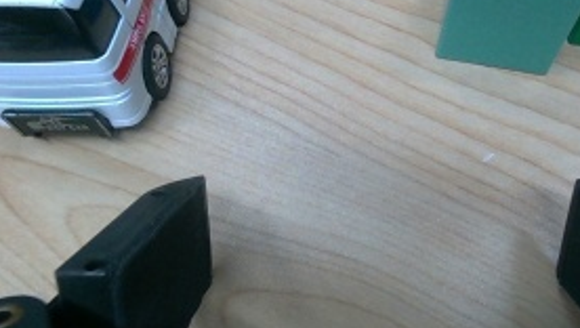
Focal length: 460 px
(1) The toy car seen at (x=61, y=32) — depth? Use a full sentence.
Solution: In this image, the depth of the toy car seen at (x=61, y=32) is roughly 10 cm.
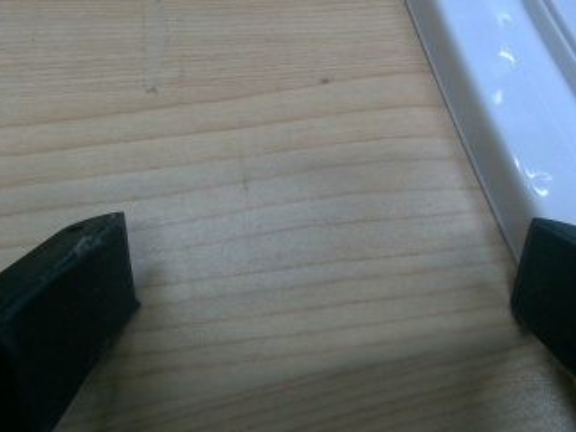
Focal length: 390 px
(2) Point (x=218, y=252) — depth? Use a full sentence.
Solution: In this image, the depth of point (x=218, y=252) is roughly 10 cm.
